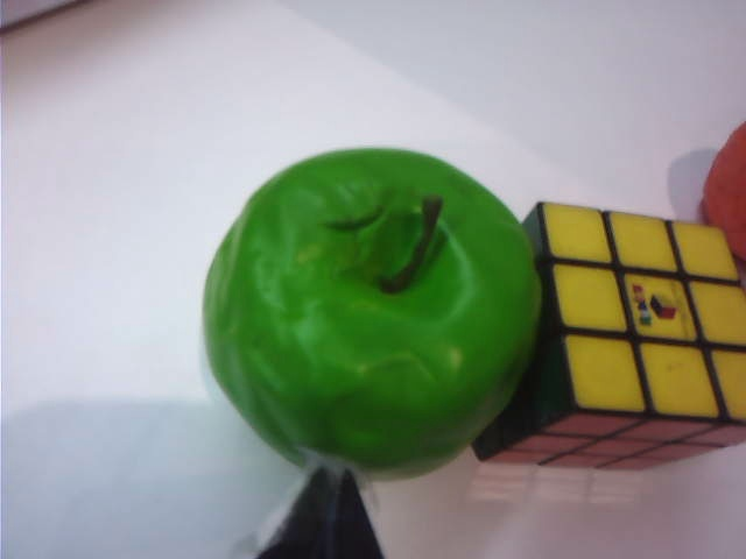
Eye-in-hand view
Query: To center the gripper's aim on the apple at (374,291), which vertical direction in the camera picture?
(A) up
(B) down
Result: A
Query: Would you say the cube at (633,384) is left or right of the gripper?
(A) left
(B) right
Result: B
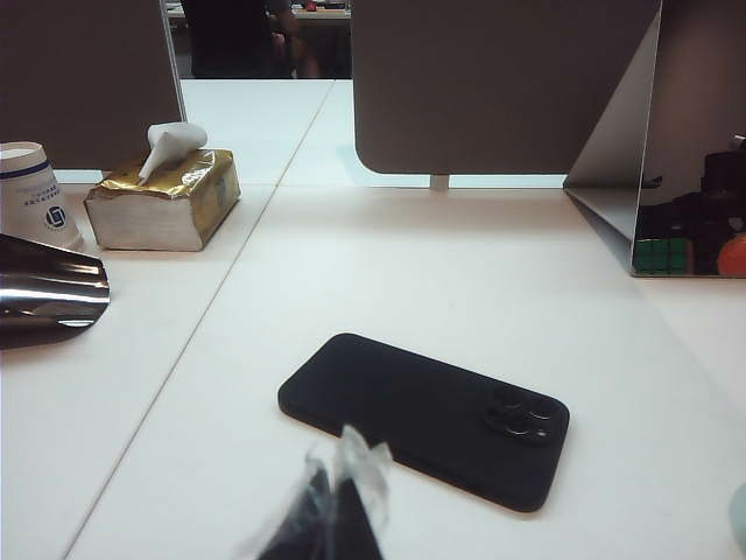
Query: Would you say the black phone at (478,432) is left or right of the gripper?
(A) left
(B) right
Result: B
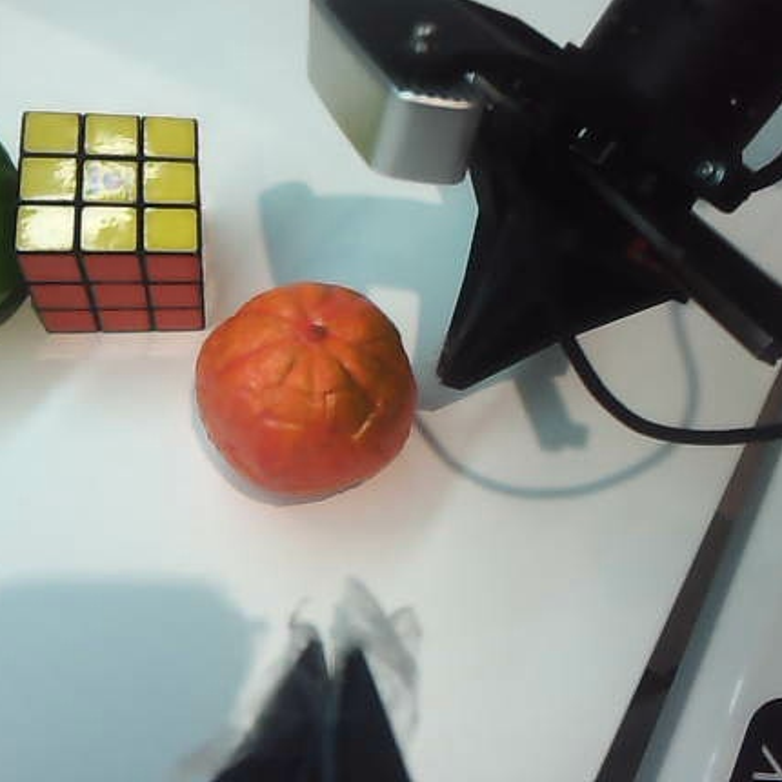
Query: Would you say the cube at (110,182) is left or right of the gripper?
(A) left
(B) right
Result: A
